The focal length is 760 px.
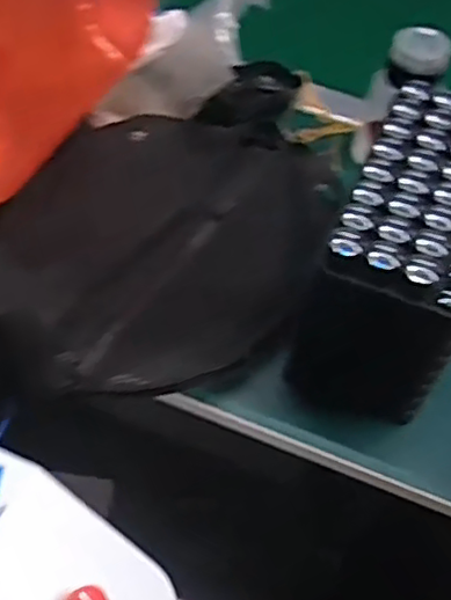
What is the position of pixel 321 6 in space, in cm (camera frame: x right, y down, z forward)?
(13.2, -40.4, 111.5)

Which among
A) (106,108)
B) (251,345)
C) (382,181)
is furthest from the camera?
(106,108)

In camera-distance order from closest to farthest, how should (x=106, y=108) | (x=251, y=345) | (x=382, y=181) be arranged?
(x=382, y=181), (x=251, y=345), (x=106, y=108)

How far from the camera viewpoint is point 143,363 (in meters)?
0.55

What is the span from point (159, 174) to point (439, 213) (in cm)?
23.8

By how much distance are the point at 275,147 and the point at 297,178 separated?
0.03 m

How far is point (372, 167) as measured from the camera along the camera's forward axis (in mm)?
502

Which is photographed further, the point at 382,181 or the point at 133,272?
the point at 133,272

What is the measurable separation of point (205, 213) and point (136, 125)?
0.334 feet

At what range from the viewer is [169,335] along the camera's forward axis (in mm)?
568

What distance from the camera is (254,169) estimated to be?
0.62 m

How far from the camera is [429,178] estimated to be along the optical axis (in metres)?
0.50

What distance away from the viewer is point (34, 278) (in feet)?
1.74

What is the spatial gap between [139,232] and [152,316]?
74 millimetres

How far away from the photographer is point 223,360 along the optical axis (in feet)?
1.75

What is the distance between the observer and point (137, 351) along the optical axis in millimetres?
562

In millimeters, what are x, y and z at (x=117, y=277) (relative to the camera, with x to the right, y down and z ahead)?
(-83, -17, 586)

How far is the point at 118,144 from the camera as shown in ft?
2.09

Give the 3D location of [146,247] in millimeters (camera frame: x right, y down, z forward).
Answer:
(-62, -40, 602)

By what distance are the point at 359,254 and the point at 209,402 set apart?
158mm

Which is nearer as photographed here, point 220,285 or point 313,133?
point 220,285

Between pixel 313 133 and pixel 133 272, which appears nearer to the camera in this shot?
pixel 133 272

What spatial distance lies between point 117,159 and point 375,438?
0.998 ft
